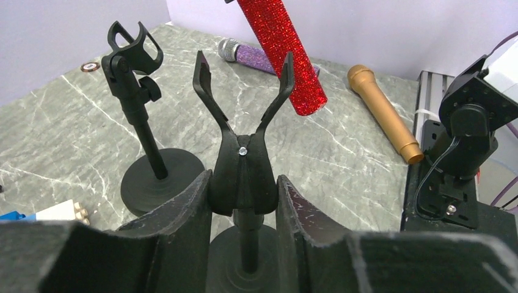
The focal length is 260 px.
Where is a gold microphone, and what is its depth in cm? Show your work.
Location: (381, 113)
Opposite edges: (376, 120), (394, 108)
Size in the image = sqrt((394 - 376)^2 + (120 - 108)^2) = 22 px
Physical size ≈ 3.5 cm
Depth = focal length * physical size / size in the image = 260 * 3.5 / 22 = 41.4 cm
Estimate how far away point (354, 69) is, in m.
0.514
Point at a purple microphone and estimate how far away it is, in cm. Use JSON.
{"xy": [250, 54], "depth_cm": 57.3}
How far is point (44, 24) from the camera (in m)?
0.522
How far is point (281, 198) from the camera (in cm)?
11.1
